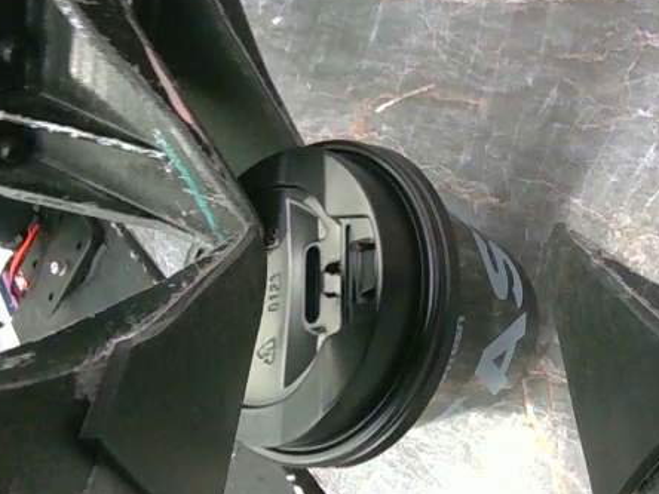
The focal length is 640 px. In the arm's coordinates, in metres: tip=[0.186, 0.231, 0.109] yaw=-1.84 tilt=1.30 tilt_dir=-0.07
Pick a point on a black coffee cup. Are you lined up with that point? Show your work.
Black coffee cup: pixel (395, 346)
Spot straight below the gripper: (418, 247)
Gap right in the image ~ -0.007 m
Gap up in the image ~ -0.023 m
Image right, in the arm's axes = (cos(yaw), sin(yaw)) = (cos(-1.84), sin(-1.84)) = (-0.266, -0.964)
Image up, in the arm's axes = (-sin(yaw), cos(yaw)) = (0.964, -0.266)
Move = gap right * image right + gap up * image up = -0.007 * (-0.266, -0.964) + (-0.023) * (0.964, -0.266) = (-0.020, 0.013) m
Target = tip + move = (0.186, 0.231) + (-0.020, 0.013) = (0.166, 0.244) m
Length of the move = sqrt((-0.020)**2 + 0.013**2) = 0.024 m
Lined up (within 0.02 m)? 0.024 >= 0.02, so no
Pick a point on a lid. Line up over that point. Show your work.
Lid: pixel (339, 235)
Spot straight below the gripper: (418, 247)
Gap right in the image ~ -0.018 m
Gap up in the image ~ 0.003 m
Image right, in the arm's axes = (cos(yaw), sin(yaw)) = (cos(-1.84), sin(-1.84)) = (-0.266, -0.964)
Image up, in the arm's axes = (-sin(yaw), cos(yaw)) = (0.964, -0.266)
Move = gap right * image right + gap up * image up = -0.018 * (-0.266, -0.964) + 0.003 * (0.964, -0.266) = (0.008, 0.017) m
Target = tip + move = (0.186, 0.231) + (0.008, 0.017) = (0.194, 0.248) m
Length of the move = sqrt(0.008**2 + 0.017**2) = 0.019 m
Lined up already (within 0.02 m)? 0.019 < 0.02, so yes
